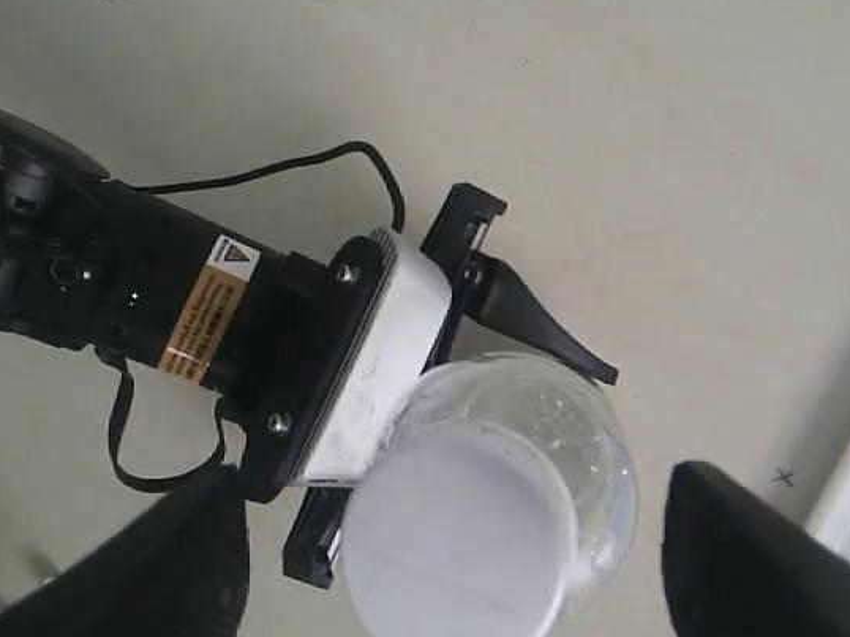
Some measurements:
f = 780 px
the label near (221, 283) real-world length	0.05 m
